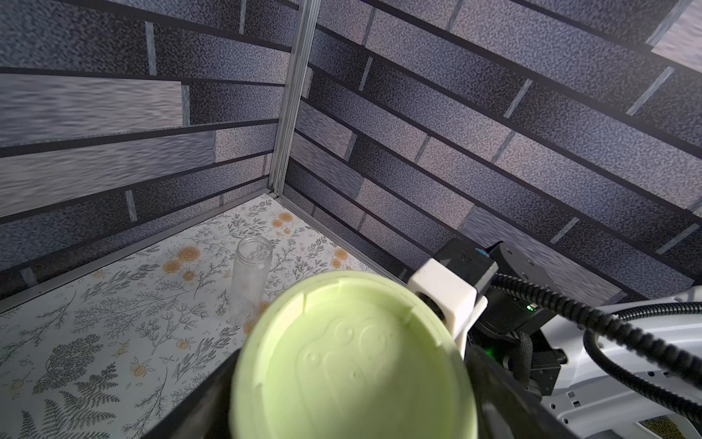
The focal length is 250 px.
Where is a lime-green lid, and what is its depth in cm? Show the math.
Location: (349, 366)
Edge pixels: (240, 354), (459, 354)
Apparent span = 459 - 240 = 219 px
Actual span: about 7.2 cm
Distance from the camera = focal length * actual span / apparent span = 250 * 7.2 / 219 = 8.2 cm
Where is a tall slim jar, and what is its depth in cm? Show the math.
Location: (254, 249)
Edge pixels: (232, 277), (265, 284)
Apparent span = sqrt((265 - 232)^2 + (284 - 277)^2) = 34 px
Actual span: about 5.2 cm
Distance from the camera = focal length * actual span / apparent span = 250 * 5.2 / 34 = 38.2 cm
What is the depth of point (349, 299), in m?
0.10
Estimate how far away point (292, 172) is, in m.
0.83
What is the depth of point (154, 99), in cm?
43.3
